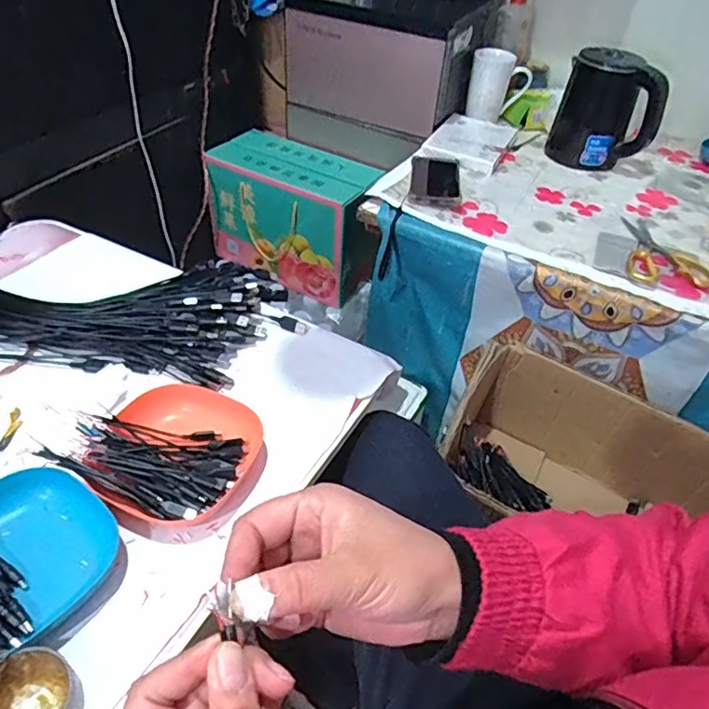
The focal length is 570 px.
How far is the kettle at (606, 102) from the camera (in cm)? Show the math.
Edges: (626, 50), (587, 170)
Real span ≈ 21.7 cm
Span in pixels = sqrt((626 - 587)^2 + (170 - 50)^2) = 126 px
Depth = focal length * real span / span in pixels = 570 * 21.7 / 126 = 98.2 cm
